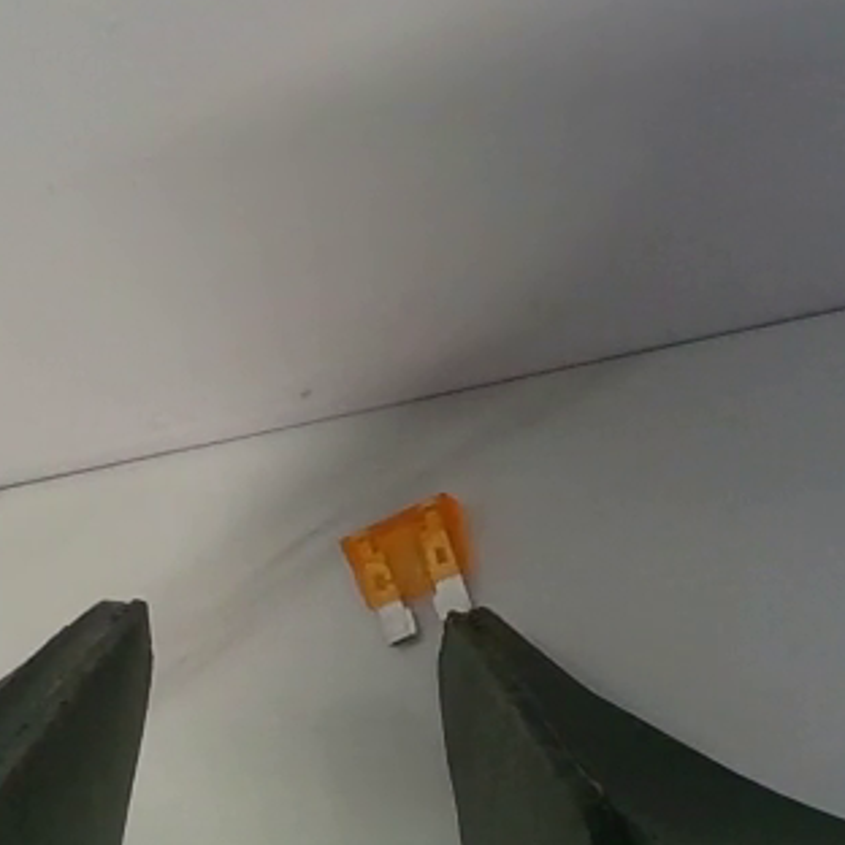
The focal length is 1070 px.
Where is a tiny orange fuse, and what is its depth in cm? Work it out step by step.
Location: (404, 559)
Opposite edges: (361, 595), (467, 546)
Size in pixels = √((467 - 361)² + (595 - 546)²) = 117 px
Real size ≈ 1.8 cm
Distance = focal length · real size / size in pixels = 1070 · 1.8 / 117 = 16.5 cm
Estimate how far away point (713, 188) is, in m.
0.128
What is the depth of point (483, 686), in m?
0.118
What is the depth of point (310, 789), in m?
0.162
